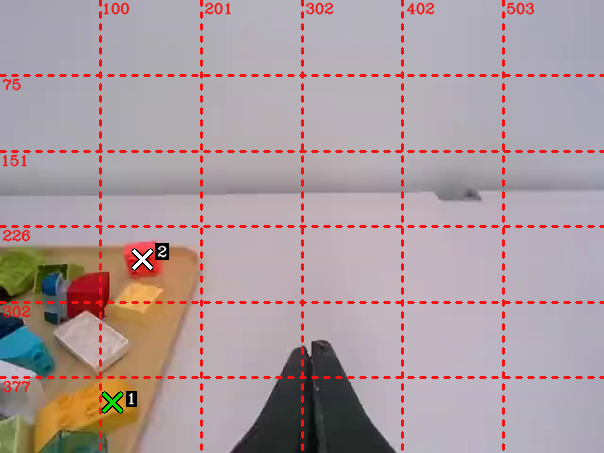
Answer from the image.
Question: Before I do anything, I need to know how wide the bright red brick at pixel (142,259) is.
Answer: Probably around 34mm.

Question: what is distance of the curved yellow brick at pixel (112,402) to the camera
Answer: The depth is 255mm.

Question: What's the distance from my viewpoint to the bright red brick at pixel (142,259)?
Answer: Close to 386mm.

